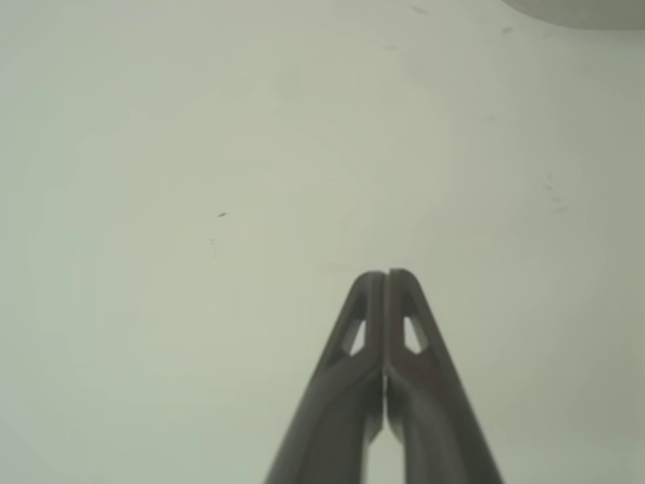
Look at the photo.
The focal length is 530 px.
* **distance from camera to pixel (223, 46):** 0.581 metres
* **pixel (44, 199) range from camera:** 0.619 metres
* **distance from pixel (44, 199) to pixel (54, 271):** 0.081 metres
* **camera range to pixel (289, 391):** 0.664 metres
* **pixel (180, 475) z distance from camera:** 0.702 metres
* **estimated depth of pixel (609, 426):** 0.696 metres
